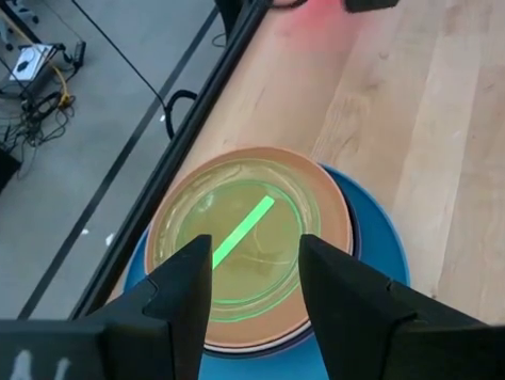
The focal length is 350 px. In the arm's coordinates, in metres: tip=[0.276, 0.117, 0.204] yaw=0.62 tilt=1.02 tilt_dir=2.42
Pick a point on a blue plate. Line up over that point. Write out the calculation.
Blue plate: at (294, 366)
Spot straight below the gripper: (333, 368)
Error right in the picture ≈ -0.028 m
Error up in the picture ≈ 0.000 m
Picture right, in the arm's axes = (cos(yaw), sin(yaw)) = (cos(0.62), sin(0.62)) = (0.814, 0.581)
Picture up, in the arm's axes = (-sin(yaw), cos(yaw)) = (-0.581, 0.814)
Move = error right × picture right + error up × picture up = -0.028 × (0.814, 0.581) + 0.000 × (-0.581, 0.814) = (-0.023, -0.016) m
Goal = tip + move = (0.276, 0.117) + (-0.023, -0.016) = (0.253, 0.101) m
Length of the move = √((-0.023)² + (-0.016)²) = 0.028 m
Lined up to begin with (within 0.02 m)? 0.028 ≥ 0.02, so no
